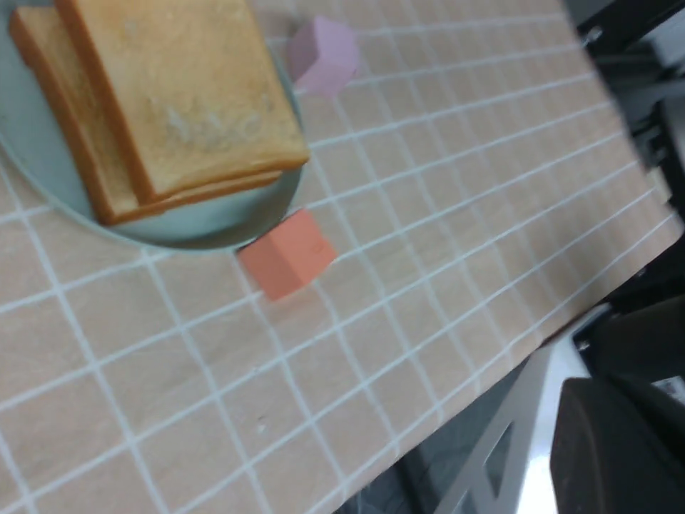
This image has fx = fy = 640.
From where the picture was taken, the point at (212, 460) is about 0.319 meters away.
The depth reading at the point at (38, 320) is 0.292 meters.
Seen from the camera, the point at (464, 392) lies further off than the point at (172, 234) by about 0.107 meters.
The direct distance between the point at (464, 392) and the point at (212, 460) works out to 0.203 meters.
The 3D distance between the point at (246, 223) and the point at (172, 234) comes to 0.047 meters.
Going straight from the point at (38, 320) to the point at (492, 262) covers 0.357 meters.
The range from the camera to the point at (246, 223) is 0.379 meters.
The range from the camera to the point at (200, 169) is 0.328 meters.
